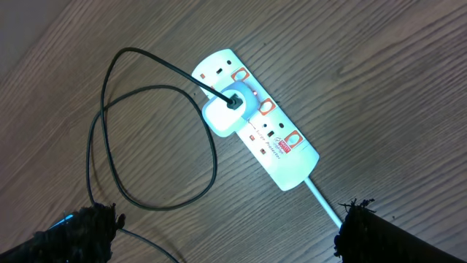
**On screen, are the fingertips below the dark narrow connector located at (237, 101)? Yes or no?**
yes

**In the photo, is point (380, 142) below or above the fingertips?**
above

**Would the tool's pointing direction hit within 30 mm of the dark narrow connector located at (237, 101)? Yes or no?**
yes

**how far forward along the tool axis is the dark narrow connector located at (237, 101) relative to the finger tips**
0.190 m

